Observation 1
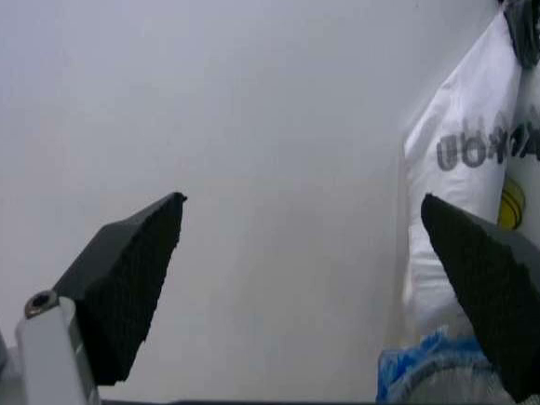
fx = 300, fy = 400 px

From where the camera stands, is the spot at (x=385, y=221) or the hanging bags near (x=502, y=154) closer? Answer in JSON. {"value": "hanging bags near (x=502, y=154)"}
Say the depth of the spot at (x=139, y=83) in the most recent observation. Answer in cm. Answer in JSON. {"value_cm": 41.7}
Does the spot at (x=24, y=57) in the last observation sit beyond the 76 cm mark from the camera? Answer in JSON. {"value": false}
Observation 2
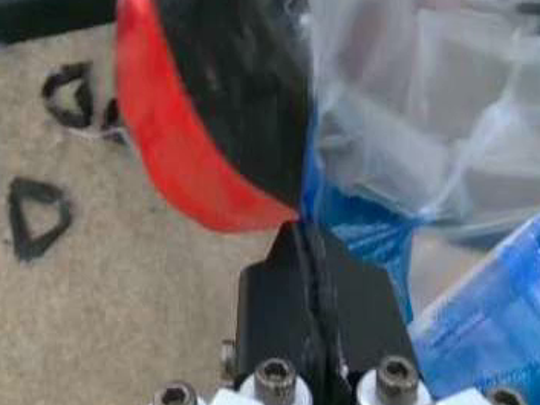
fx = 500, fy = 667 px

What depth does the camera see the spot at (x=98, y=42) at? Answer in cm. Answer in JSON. {"value_cm": 57.5}
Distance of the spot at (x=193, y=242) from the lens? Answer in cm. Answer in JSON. {"value_cm": 52.6}
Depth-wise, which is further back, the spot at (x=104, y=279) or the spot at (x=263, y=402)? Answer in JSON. {"value": "spot at (x=104, y=279)"}
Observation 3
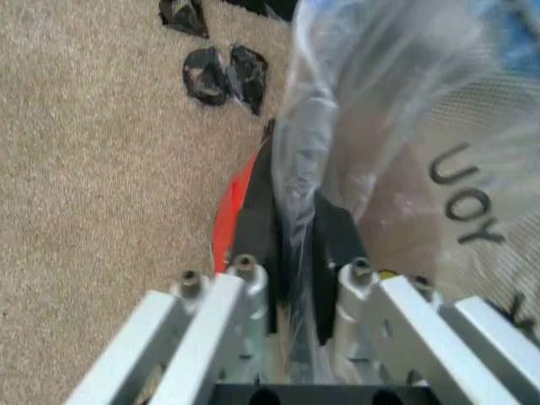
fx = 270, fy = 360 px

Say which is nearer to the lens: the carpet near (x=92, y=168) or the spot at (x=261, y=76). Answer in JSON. {"value": "carpet near (x=92, y=168)"}
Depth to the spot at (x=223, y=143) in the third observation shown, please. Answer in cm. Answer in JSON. {"value_cm": 37.5}
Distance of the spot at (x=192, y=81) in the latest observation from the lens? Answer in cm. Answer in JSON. {"value_cm": 37.0}
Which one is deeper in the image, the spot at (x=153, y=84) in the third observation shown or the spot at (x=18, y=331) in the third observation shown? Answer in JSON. {"value": "spot at (x=153, y=84) in the third observation shown"}
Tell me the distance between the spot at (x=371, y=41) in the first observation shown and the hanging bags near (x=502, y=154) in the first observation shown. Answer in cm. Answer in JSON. {"value_cm": 19.4}
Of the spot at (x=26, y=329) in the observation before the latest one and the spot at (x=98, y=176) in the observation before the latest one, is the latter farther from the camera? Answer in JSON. {"value": true}
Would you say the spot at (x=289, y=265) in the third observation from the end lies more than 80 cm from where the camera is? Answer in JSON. {"value": false}
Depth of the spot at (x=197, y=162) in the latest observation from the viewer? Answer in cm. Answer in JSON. {"value_cm": 36.3}
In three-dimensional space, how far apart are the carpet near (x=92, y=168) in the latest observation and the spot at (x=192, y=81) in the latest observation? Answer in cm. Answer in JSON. {"value_cm": 15.0}
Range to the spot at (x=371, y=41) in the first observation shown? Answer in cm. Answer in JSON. {"value_cm": 39.5}
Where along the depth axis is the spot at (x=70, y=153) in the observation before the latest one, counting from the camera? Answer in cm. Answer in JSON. {"value_cm": 51.6}
